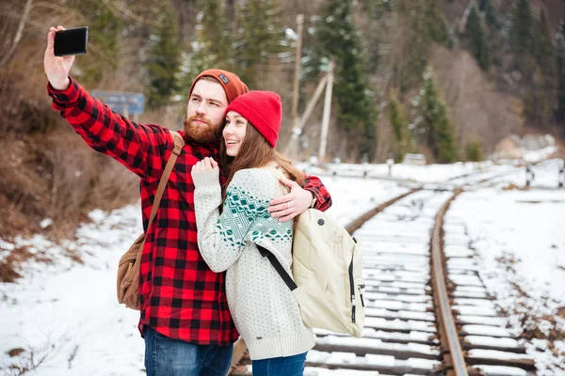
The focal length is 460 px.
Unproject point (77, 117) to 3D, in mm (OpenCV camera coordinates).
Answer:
(-788, -274, 1766)

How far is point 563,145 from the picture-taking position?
2991cm

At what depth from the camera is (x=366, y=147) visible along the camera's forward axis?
37.4 m

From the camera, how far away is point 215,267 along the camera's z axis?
5.87 feet

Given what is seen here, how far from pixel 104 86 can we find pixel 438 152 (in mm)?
34084

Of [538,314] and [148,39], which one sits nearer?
[538,314]

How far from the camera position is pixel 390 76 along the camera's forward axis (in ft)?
153

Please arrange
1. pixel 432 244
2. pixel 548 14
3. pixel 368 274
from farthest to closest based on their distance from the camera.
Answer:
pixel 548 14 → pixel 432 244 → pixel 368 274

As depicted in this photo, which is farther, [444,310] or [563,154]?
[563,154]

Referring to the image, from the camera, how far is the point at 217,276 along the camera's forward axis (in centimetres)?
196

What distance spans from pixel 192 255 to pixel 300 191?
1.73 feet

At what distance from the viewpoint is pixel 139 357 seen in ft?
12.3

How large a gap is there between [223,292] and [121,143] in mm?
762

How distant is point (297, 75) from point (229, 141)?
65.7ft

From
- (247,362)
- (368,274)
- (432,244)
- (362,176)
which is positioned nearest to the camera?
(247,362)

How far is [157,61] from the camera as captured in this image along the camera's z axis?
33812 mm

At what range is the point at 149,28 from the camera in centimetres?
3534

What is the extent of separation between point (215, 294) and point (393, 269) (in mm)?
5286

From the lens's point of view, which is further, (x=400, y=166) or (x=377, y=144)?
(x=377, y=144)

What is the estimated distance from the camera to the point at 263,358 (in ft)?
6.05

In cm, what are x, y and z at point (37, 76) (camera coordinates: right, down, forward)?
(-446, -203, 834)

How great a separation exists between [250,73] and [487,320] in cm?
3040

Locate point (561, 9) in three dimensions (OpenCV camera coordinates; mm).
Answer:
(6379, -4077, 10484)
